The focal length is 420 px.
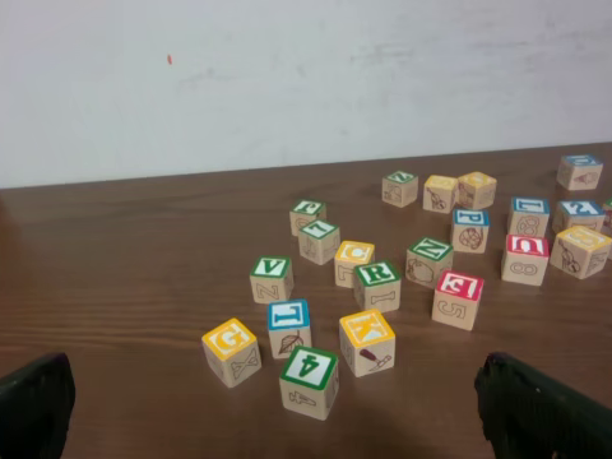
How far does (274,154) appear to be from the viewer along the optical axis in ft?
2.032

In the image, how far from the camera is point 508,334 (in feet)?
1.044

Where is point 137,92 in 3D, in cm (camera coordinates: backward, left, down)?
(-57.0, 24.1, -19.5)

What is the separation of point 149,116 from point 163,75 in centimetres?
6.4

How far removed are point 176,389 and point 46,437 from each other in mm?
226

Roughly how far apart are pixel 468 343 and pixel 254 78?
426 mm

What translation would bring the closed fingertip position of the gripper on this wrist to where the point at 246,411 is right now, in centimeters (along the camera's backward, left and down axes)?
(-17.9, 3.1, 8.8)

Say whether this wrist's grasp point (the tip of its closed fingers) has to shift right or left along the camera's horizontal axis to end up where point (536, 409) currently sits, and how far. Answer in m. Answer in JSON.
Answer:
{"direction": "right", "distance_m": 0.050}

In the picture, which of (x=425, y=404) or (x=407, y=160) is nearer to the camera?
(x=425, y=404)

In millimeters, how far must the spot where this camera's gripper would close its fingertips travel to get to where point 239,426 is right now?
197

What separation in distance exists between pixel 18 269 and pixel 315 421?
0.381m

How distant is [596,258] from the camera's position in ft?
1.172

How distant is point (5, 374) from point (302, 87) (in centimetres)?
46.7

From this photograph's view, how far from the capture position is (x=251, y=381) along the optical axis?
0.294 metres

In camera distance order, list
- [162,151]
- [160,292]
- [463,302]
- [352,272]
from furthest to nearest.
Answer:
[162,151] > [160,292] > [352,272] > [463,302]

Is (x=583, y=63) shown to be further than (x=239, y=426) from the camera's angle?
Yes

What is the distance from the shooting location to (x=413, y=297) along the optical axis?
0.360 meters

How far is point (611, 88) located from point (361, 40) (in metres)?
0.332

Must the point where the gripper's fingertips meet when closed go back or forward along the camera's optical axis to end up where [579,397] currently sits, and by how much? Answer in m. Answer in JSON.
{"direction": "back", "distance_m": 0.021}

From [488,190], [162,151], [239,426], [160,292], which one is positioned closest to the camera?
[239,426]

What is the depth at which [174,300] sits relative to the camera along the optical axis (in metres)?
0.376

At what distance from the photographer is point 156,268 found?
42.3cm

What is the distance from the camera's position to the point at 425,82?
56.4cm

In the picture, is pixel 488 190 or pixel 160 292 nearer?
pixel 160 292

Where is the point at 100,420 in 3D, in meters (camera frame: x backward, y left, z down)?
(-0.272, 0.142, 0.131)

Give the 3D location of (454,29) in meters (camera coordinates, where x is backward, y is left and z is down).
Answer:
(-0.531, -0.184, -0.250)

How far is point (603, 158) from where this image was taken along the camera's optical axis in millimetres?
563
